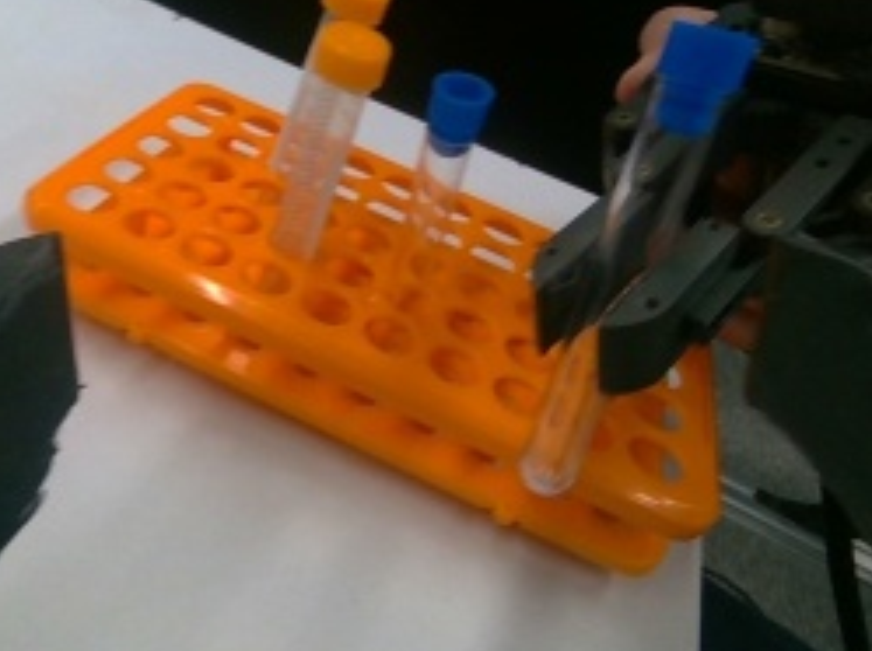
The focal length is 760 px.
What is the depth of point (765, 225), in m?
0.161
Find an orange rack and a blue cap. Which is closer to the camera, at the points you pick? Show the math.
Orange rack: at (372, 337), depth ≈ 25.2 cm
Blue cap: at (705, 57), depth ≈ 14.3 cm
Compare the depths: 14.3 < 25.2
Answer: blue cap
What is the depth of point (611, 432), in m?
0.240
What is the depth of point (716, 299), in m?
0.157
